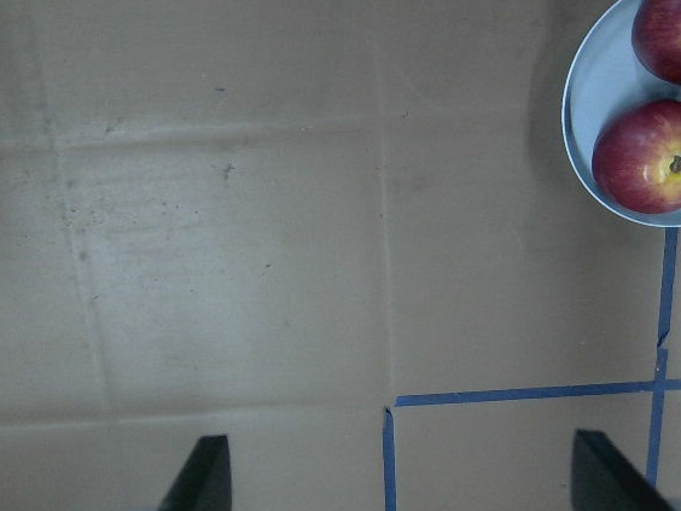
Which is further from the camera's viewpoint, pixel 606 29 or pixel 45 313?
pixel 45 313

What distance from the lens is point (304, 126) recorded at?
1.404 feet

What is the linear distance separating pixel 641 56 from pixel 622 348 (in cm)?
23.6

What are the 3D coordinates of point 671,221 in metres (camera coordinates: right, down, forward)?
(0.255, -0.026, 0.424)

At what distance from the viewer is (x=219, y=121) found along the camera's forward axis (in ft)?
1.405

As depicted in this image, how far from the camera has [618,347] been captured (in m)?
0.469

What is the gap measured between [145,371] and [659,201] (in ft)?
1.372

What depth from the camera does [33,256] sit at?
0.456m

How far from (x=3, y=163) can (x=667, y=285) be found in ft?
1.769

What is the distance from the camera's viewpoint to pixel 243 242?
0.451 m

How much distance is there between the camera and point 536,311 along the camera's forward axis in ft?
1.515

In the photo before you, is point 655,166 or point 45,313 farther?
point 45,313

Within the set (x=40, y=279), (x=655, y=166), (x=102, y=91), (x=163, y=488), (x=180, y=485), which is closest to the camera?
(x=180, y=485)

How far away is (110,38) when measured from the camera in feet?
1.361

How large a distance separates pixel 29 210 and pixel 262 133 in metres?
0.195

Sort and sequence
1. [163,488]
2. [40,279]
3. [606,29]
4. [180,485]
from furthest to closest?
[163,488] > [40,279] > [606,29] > [180,485]

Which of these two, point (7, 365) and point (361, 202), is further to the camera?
point (7, 365)

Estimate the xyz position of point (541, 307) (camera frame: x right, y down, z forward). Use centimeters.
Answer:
(16.7, 4.3, 46.1)

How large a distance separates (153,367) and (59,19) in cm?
28.0

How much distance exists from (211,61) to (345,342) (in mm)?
246

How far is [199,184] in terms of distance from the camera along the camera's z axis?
0.440m

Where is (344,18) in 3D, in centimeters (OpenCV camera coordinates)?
(0.3, -17.4, 40.8)

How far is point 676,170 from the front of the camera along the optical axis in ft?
1.195
